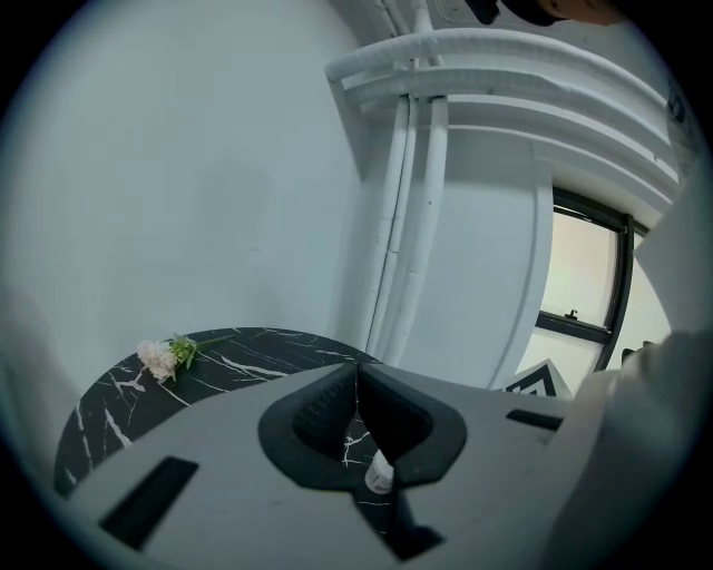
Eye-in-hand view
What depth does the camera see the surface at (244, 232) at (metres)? 0.533 m.
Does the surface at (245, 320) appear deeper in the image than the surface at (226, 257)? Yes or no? Yes.
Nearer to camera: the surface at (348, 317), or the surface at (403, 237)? The surface at (403, 237).
